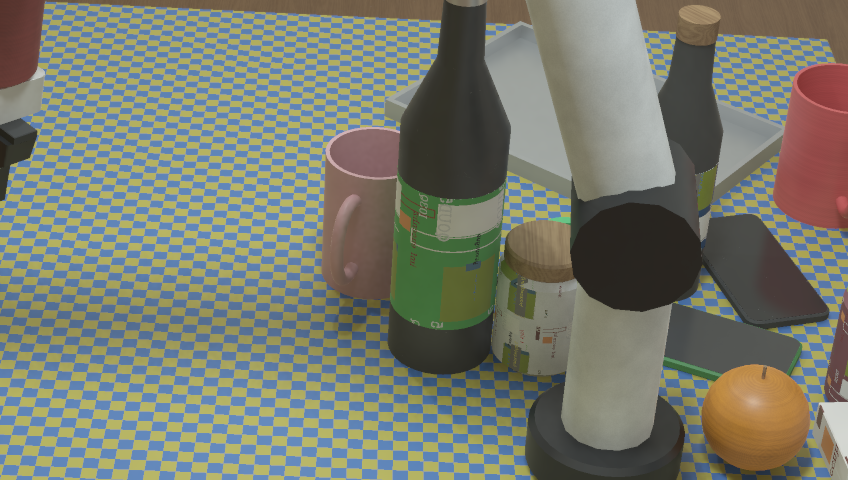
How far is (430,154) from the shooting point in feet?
4.397

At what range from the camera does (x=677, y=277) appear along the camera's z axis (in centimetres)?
122.8

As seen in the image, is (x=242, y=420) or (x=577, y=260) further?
(x=242, y=420)

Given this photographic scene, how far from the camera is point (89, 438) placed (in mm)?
1357

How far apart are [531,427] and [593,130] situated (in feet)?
0.806

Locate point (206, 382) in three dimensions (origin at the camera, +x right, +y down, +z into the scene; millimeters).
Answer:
(-154, 101, 1415)

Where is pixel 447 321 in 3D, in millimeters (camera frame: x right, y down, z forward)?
(17, 58, 1412)

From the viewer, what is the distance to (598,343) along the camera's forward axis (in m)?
1.281

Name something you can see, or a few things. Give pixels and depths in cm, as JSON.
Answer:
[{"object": "mug", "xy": [360, 211], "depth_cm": 146.8}, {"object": "phone", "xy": [759, 274], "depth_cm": 155.4}]

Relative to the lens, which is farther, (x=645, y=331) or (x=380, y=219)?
(x=380, y=219)

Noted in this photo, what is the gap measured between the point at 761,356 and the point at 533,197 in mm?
267

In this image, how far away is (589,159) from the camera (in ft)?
3.954

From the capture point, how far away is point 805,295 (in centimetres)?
153.4

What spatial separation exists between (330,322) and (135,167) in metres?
0.264

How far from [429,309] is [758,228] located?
338 mm

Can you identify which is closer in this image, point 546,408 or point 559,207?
point 546,408

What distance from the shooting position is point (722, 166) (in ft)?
5.565

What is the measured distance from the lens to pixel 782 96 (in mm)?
1810
